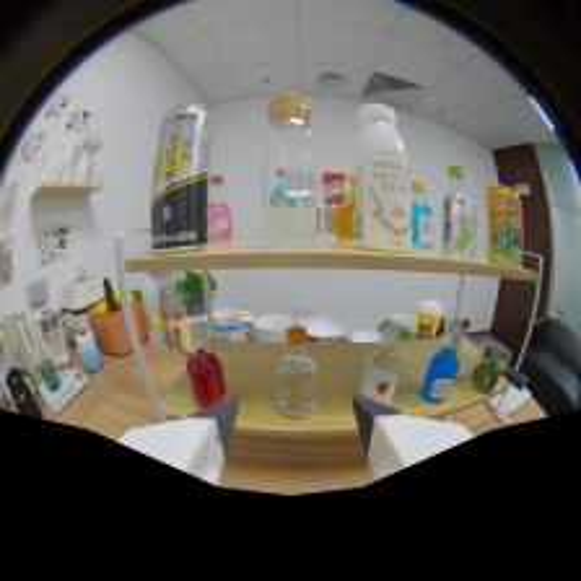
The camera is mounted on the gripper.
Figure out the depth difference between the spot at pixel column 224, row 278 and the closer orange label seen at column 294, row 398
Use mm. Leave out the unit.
1860

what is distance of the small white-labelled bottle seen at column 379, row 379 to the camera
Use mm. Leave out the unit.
198

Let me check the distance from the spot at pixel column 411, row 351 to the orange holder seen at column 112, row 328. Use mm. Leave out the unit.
756

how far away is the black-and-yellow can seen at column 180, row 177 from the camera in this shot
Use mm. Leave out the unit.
152

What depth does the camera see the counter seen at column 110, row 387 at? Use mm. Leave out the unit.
401

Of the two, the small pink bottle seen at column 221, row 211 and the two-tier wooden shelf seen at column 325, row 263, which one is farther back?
small pink bottle

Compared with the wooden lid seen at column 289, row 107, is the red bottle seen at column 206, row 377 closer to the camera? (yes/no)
No.

